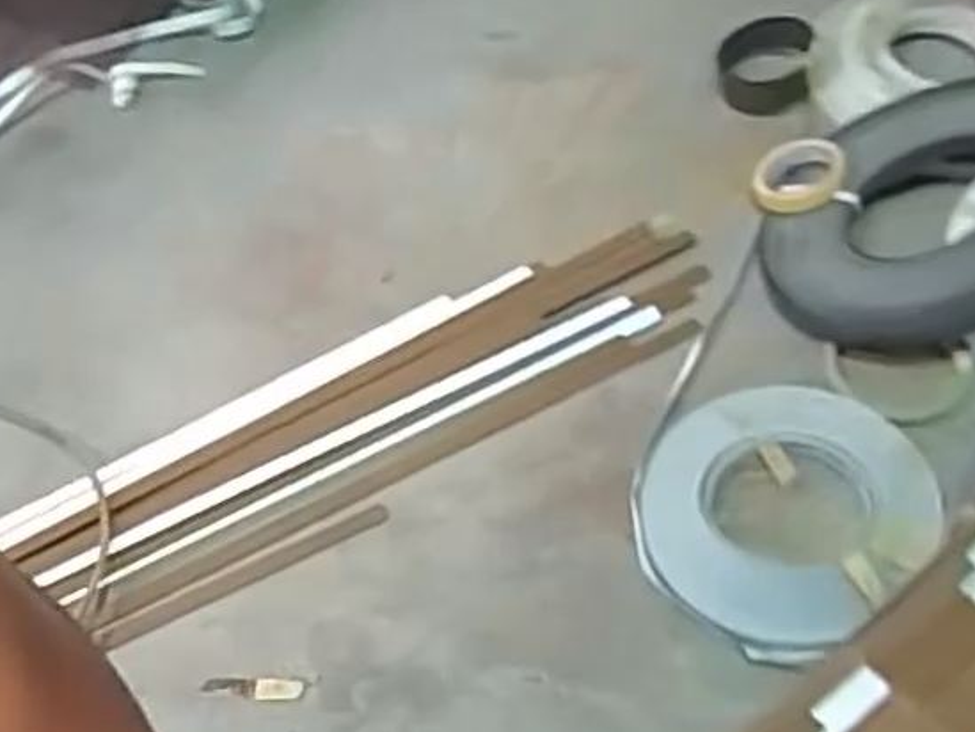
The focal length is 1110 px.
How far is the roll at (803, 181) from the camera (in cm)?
126.8
